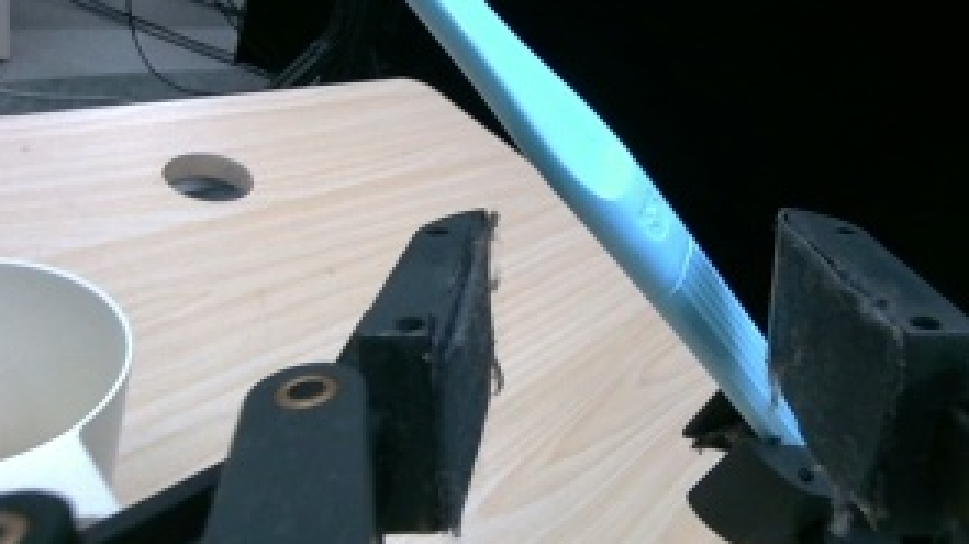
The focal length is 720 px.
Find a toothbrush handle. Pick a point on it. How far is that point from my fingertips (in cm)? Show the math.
Where the fingertips would meet: at (637, 262), depth ≈ 11.4 cm
Toothbrush handle: at (604, 173), depth ≈ 9.3 cm
Forward = object depth - fingertip depth = 9.3 - 11.4 = -2.1 cm
Right of the fingertips ≈ -0.6 cm
Down from the fingertips ≈ -1.3 cm
Distance = sqrt(forward^2 + right^2 + down^2) = sqrt((-2.1)^2 + (-0.6)^2 + (-1.3)^2) = 2.5 cm
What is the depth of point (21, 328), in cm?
21.9
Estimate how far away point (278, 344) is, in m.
0.35
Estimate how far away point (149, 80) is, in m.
1.58
